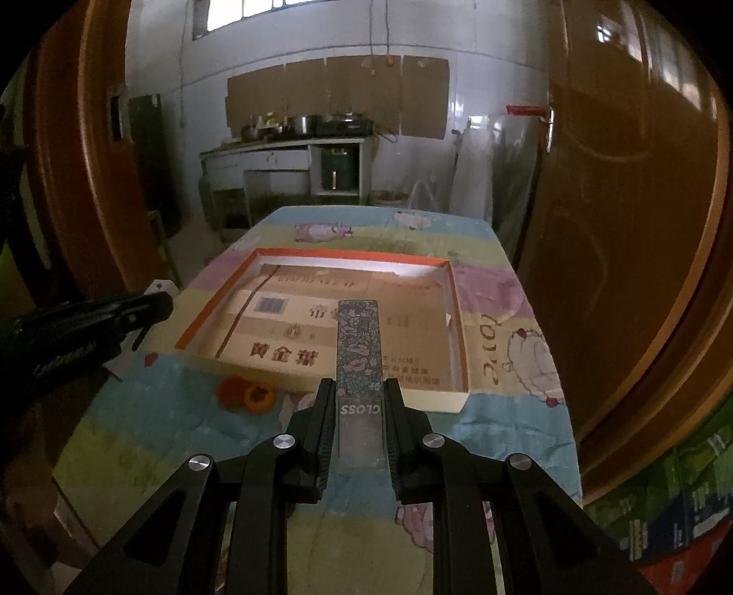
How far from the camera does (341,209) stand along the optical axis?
654 mm

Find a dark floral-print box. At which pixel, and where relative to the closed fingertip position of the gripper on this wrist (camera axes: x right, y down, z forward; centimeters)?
(358,348), offset (-0.2, -2.1, -0.6)

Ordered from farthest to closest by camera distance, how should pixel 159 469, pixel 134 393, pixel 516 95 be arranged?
pixel 516 95, pixel 134 393, pixel 159 469

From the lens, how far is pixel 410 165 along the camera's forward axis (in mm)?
1861

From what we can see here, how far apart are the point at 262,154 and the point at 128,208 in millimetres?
1580

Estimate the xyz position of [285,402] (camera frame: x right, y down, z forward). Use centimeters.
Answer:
(-7.0, 8.3, 24.8)

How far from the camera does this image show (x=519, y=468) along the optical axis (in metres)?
0.061

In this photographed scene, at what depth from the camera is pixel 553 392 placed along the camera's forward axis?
246mm

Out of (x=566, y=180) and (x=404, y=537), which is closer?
(x=404, y=537)

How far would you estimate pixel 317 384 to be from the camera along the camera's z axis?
9.45 inches

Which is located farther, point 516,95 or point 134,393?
point 516,95

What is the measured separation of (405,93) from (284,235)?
180.7 cm

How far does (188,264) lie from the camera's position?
1.780 meters

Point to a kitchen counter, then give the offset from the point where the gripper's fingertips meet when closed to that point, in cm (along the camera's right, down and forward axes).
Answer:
(275,151), offset (-54.1, -105.4, 138.5)

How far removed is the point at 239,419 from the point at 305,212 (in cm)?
54.6

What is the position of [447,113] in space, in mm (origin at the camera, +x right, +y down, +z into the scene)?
(622, -1439, 1598)

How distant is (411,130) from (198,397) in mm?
2119

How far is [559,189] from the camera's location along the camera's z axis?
69.1 centimetres

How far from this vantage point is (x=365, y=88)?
1.572m
